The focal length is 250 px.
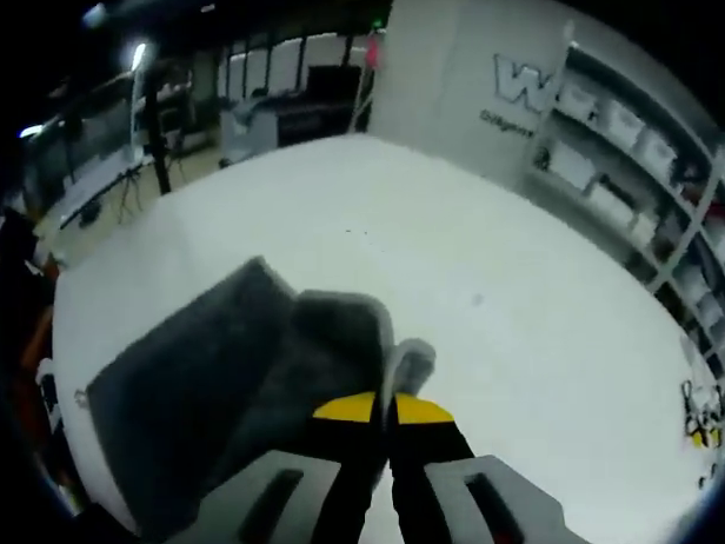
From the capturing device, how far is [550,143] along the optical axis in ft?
4.780

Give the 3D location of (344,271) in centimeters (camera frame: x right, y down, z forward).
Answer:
(-2.5, -0.1, 33.8)

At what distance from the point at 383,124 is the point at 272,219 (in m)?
2.409

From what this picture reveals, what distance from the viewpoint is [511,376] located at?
0.785ft

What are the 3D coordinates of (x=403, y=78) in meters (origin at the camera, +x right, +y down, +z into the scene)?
(0.363, -1.899, 1.874)

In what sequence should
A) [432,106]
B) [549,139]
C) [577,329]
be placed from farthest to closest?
[432,106], [549,139], [577,329]

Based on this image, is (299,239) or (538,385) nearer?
(538,385)

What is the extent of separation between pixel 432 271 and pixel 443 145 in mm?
2382

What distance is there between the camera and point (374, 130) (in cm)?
238.4

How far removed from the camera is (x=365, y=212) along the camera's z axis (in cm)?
45.7

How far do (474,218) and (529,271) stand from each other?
0.174 meters

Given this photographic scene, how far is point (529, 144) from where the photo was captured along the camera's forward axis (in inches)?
67.30

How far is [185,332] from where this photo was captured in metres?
0.233

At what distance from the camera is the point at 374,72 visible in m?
1.959

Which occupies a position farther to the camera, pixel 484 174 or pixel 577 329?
pixel 484 174

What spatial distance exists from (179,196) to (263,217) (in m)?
0.287

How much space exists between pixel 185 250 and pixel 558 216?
2.641 metres

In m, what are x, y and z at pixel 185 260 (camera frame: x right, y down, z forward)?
(-0.279, -0.020, 0.320)

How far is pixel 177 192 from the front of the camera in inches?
18.91

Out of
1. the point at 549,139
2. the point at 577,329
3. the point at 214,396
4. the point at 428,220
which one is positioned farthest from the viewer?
the point at 549,139

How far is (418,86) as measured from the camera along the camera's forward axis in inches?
73.40

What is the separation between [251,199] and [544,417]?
0.604 meters

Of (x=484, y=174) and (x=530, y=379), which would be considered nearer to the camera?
(x=530, y=379)
